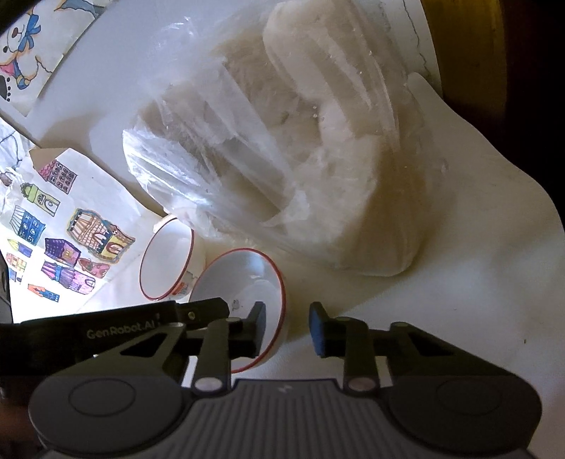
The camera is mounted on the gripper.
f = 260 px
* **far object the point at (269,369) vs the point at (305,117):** The point at (269,369)
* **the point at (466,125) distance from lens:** 17.1 cm
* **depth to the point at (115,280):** 36.6 cm
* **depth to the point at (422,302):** 14.6 cm
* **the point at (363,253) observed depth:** 11.7 cm
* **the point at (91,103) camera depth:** 17.8 cm
